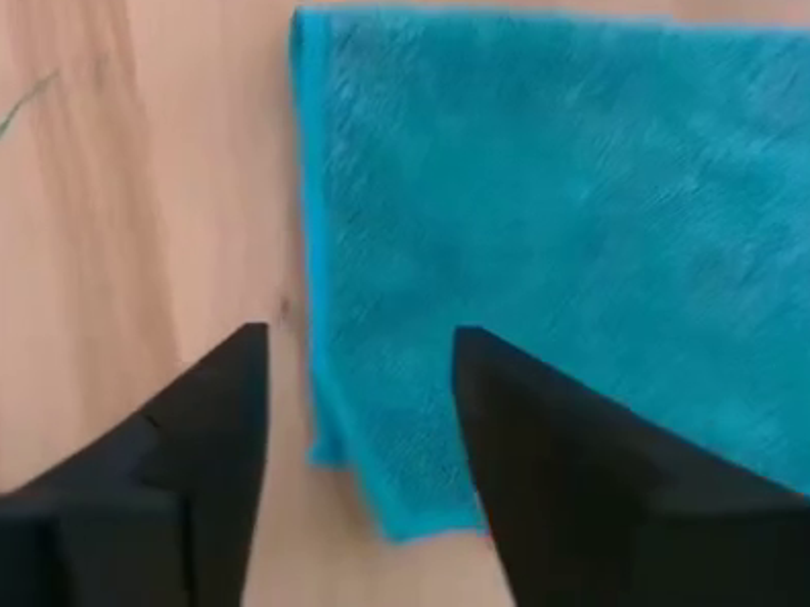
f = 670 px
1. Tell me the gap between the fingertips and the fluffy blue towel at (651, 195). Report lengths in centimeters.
13.3
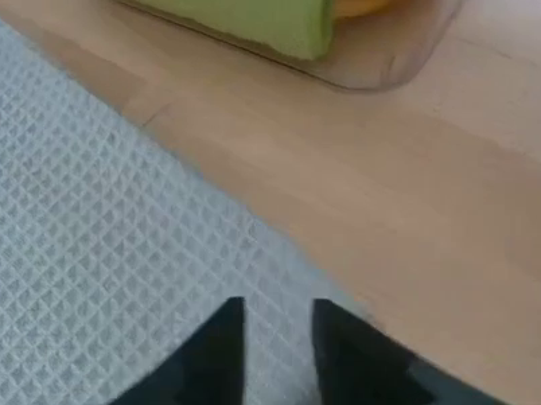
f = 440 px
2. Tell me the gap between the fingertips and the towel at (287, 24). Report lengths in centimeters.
13.4
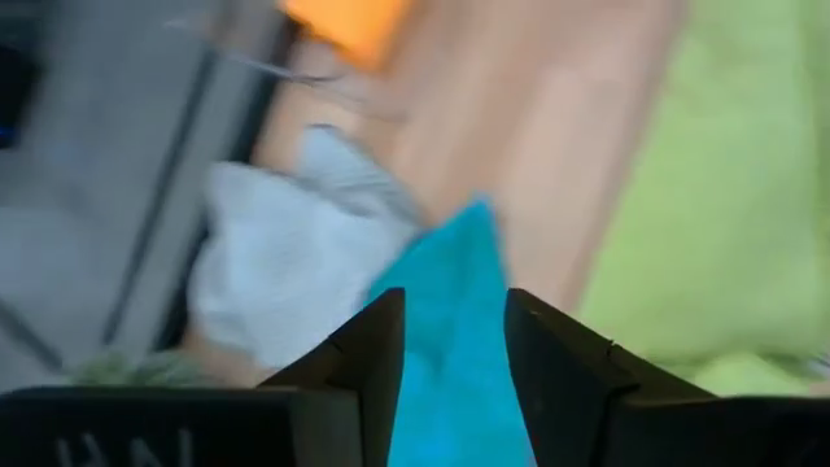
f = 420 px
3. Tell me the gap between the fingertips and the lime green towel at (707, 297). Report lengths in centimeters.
23.1
